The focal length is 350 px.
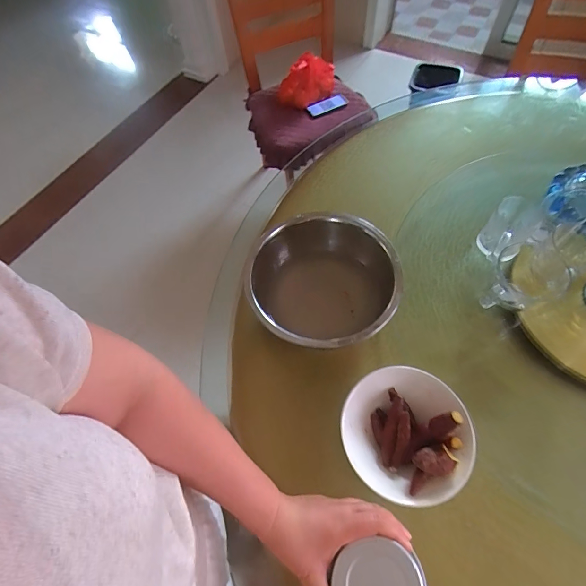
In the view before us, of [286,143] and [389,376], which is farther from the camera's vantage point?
[286,143]

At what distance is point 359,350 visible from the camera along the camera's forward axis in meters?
0.637

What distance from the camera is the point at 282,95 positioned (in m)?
1.383

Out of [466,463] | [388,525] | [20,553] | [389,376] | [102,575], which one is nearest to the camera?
[20,553]

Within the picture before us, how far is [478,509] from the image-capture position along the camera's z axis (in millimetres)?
502

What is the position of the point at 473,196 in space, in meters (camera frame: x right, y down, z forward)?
(0.388, -0.208, 0.747)

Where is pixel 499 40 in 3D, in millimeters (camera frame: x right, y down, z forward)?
(1277, -1557, 2143)

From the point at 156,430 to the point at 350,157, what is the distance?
0.714 m

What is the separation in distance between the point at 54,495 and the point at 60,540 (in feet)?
0.072

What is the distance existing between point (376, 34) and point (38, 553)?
103.05 inches

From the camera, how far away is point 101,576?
0.187 m

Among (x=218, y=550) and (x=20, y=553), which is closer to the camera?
(x=20, y=553)

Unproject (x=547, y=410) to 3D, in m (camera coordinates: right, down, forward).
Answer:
(0.469, 0.217, 0.638)

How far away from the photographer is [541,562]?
460 mm

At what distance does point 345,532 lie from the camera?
1.166 feet

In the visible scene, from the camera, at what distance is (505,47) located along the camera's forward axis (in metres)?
2.179

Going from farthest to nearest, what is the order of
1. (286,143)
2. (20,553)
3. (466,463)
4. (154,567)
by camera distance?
1. (286,143)
2. (466,463)
3. (154,567)
4. (20,553)

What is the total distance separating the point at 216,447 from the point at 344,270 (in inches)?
15.32

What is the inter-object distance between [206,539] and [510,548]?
413 mm

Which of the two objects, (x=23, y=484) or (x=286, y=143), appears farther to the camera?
(x=286, y=143)

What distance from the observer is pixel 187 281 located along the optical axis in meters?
2.002

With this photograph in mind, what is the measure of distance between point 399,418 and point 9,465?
451 mm

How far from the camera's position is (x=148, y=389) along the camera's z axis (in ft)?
1.082
